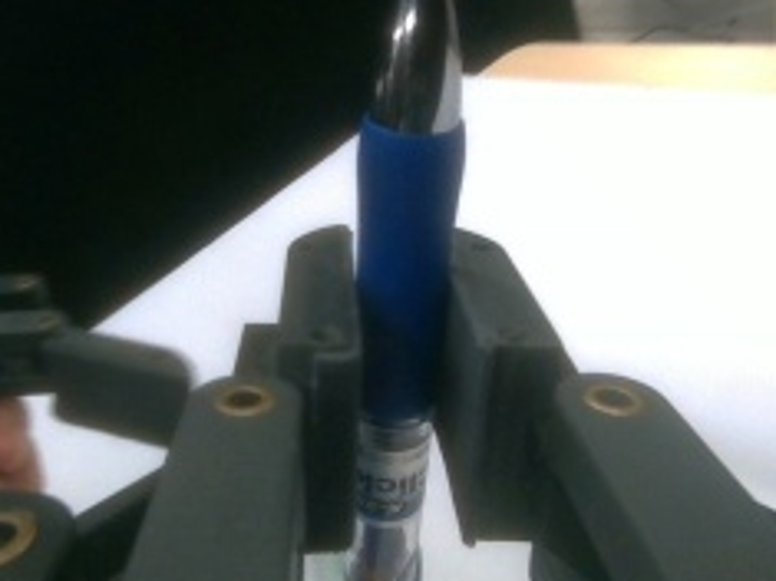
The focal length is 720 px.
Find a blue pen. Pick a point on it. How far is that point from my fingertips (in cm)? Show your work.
Where the fingertips would meet: at (382, 276), depth ≈ 11.2 cm
Blue pen: at (404, 335), depth ≈ 8.6 cm
Forward = object depth − fingertip depth = 8.6 − 11.2 = -2.6 cm
Right of the fingertips ≈ 0.1 cm
Down from the fingertips ≈ 0.5 cm
Total distance = √(forward² + right² + down²) = √((-2.6)² + 0.1² + 0.5²) = 2.6 cm
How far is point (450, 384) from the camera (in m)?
0.084
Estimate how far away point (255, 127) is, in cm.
121.4
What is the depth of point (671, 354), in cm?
28.5
